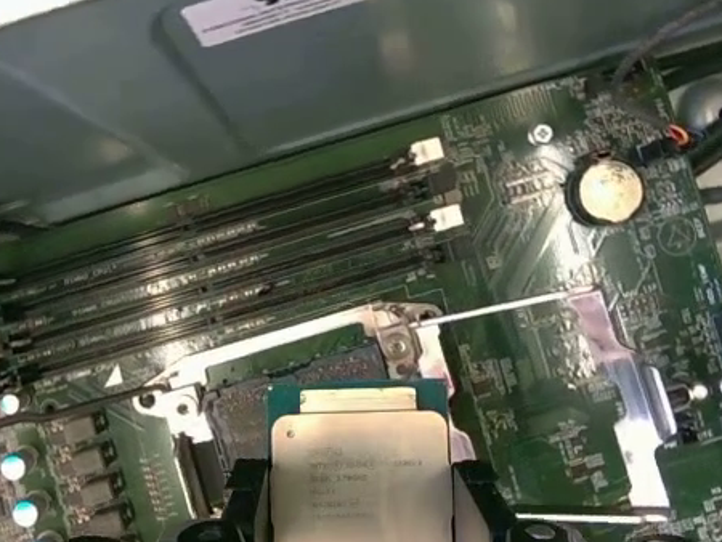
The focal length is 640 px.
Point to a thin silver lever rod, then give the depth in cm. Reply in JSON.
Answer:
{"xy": [517, 305], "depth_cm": 20.8}

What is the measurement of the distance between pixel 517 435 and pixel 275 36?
0.152 meters

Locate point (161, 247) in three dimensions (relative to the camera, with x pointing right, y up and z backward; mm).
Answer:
(-64, 8, -202)

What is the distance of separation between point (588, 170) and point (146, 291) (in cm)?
14.6

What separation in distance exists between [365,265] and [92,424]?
10.0 centimetres

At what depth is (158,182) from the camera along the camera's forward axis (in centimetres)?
19.3

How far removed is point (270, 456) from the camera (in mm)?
155

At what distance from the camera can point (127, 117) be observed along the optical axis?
126mm

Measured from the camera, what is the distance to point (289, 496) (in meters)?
0.154

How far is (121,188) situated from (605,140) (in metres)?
0.154

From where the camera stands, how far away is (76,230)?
20.1cm

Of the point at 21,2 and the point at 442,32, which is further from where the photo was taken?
the point at 442,32

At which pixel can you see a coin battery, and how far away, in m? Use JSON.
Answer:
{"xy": [602, 186], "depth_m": 0.203}

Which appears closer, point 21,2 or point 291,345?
point 21,2

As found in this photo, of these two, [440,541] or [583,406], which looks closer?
[440,541]

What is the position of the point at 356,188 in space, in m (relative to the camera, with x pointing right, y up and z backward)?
(-0.001, 0.027, -0.204)

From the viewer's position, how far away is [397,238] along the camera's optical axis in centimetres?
20.3

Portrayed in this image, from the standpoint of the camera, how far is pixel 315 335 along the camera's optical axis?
204 mm

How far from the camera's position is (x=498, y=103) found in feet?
0.681

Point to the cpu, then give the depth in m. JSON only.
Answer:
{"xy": [358, 493], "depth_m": 0.154}
